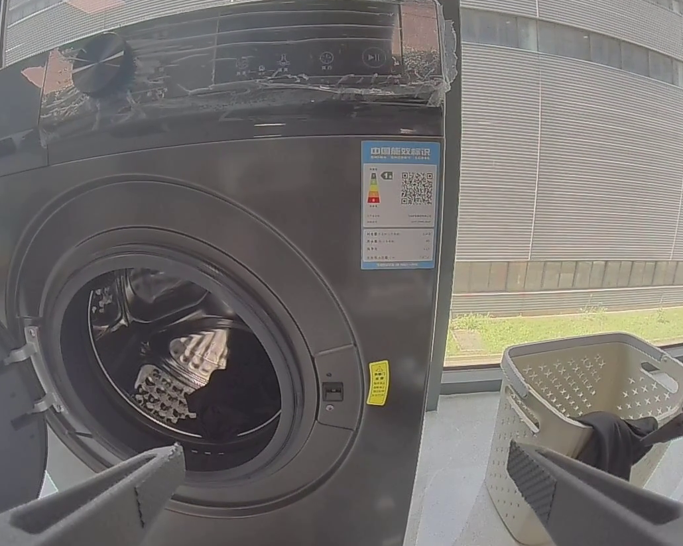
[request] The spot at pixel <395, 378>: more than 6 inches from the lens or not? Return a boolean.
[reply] True
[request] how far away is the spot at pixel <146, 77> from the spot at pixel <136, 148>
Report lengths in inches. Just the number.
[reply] 2.5
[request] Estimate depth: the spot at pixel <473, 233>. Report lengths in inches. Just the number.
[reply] 36.5
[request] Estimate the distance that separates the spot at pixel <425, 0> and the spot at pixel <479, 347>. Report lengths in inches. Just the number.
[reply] 39.3
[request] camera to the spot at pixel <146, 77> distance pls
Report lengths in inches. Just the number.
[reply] 9.7
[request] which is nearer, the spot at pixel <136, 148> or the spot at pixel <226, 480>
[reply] spot at pixel <136, 148>
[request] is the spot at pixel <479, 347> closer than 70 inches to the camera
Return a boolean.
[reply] True
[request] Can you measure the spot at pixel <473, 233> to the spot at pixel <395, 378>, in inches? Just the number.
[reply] 27.6
